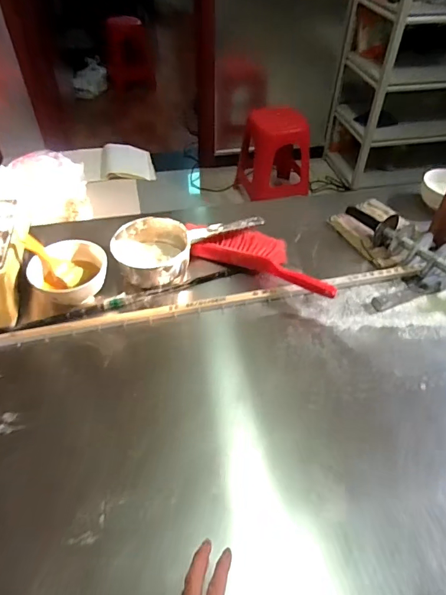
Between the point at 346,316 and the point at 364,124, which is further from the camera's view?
the point at 364,124

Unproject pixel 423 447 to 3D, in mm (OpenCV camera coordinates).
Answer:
(327, 244, 669)

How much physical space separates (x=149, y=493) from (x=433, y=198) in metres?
0.97

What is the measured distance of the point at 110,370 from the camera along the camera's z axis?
0.77 meters

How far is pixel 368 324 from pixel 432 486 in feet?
1.06

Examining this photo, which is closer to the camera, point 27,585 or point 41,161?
point 27,585

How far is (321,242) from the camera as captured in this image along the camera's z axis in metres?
1.01

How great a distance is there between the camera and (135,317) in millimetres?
849

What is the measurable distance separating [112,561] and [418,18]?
2743 millimetres

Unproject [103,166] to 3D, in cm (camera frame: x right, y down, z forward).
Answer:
(-49.3, -54.2, 169.4)

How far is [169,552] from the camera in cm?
56.1

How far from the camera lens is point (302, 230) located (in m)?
1.06

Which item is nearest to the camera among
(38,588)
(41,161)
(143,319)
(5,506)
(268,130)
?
(38,588)

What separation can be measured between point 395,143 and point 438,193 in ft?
5.36

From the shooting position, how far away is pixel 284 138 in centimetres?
228.8

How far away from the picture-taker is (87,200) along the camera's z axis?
139.0 cm

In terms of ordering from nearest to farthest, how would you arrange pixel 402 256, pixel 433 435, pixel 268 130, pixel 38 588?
pixel 38 588
pixel 433 435
pixel 402 256
pixel 268 130

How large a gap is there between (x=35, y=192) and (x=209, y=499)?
1102 millimetres

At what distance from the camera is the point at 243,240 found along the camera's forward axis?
3.105 feet

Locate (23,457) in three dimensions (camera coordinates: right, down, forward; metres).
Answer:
(-0.317, 0.254, 0.650)

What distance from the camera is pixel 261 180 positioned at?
2.51 meters

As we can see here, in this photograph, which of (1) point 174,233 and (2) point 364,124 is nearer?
(1) point 174,233

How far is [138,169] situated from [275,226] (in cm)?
81.2
